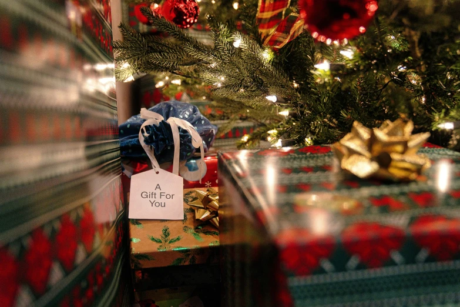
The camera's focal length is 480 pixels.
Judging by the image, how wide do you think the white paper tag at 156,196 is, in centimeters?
About 7 cm.
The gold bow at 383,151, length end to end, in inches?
About 3 in.
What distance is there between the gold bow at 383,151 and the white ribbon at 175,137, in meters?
About 0.33 m.
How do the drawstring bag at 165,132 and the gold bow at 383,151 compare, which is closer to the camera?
The gold bow.
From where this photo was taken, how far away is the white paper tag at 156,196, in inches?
About 24 in.
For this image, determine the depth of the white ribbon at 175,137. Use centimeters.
About 66 cm.
